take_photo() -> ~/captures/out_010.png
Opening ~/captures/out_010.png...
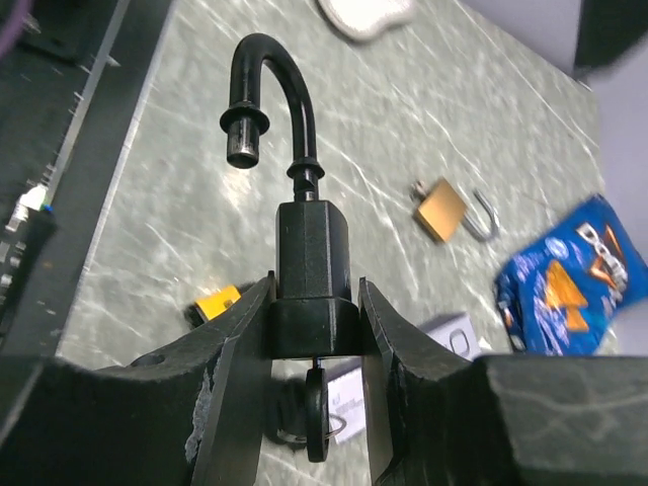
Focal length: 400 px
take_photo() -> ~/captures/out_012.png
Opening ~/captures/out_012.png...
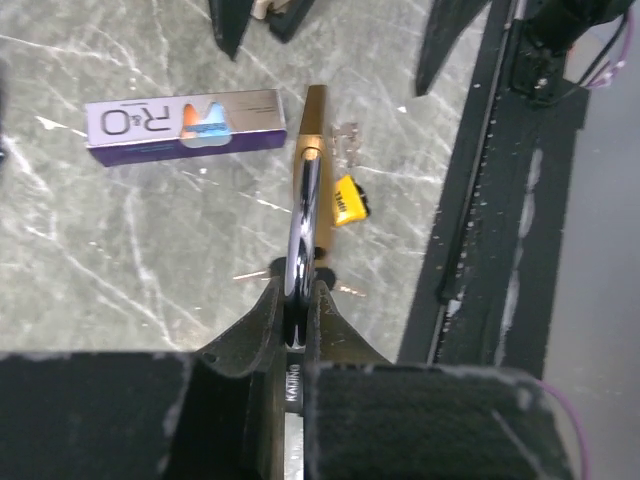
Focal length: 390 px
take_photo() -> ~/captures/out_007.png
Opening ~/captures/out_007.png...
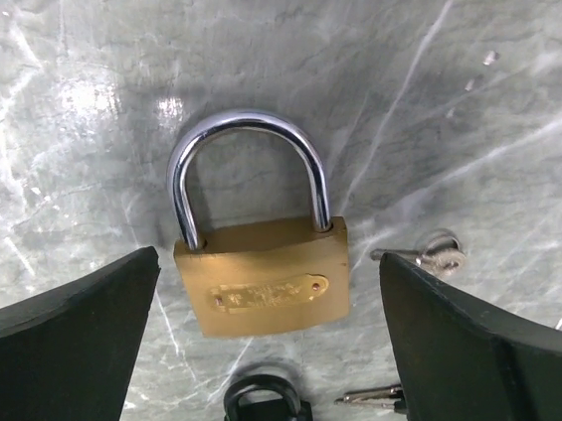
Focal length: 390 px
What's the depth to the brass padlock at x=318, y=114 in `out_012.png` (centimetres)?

15.5 centimeters

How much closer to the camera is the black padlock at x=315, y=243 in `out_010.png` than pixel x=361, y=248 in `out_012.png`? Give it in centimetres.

29.5 centimeters

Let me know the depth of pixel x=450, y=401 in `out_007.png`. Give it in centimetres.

8.5 centimeters

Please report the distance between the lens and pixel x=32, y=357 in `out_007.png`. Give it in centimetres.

7.7 centimeters

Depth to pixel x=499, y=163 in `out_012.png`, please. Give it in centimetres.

47.1 centimeters

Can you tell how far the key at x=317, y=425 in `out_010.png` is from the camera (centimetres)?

12.3 centimeters

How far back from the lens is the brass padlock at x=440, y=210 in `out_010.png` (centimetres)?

46.3 centimeters

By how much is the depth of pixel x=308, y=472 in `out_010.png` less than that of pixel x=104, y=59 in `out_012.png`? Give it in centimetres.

8.2 centimeters

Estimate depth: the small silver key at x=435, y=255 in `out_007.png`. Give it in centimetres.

17.6 centimeters

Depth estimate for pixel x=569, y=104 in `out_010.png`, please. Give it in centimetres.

69.0 centimeters

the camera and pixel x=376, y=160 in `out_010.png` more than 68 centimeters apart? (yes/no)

no

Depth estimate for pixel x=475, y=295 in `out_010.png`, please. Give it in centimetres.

48.1 centimeters

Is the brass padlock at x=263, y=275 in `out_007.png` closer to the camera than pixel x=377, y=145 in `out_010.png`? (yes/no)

yes

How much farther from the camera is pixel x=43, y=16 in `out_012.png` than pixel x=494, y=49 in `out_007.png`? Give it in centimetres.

29.8 centimeters

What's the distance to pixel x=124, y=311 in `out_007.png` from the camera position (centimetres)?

12.0 centimeters

